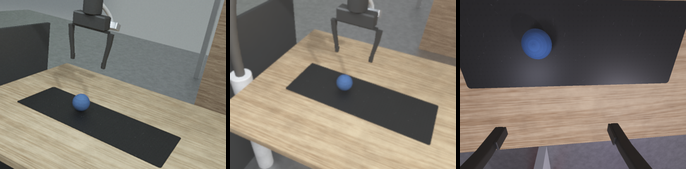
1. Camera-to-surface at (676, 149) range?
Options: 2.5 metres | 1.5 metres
1.5 metres
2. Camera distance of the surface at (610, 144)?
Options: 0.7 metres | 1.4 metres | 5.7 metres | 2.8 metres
1.4 metres
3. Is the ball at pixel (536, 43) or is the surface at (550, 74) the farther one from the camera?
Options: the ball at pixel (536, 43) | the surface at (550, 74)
the surface at (550, 74)
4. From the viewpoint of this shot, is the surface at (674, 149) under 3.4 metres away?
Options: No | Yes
Yes
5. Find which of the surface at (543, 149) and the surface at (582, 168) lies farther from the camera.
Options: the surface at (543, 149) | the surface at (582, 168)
the surface at (582, 168)
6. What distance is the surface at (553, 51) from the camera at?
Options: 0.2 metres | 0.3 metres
0.3 metres
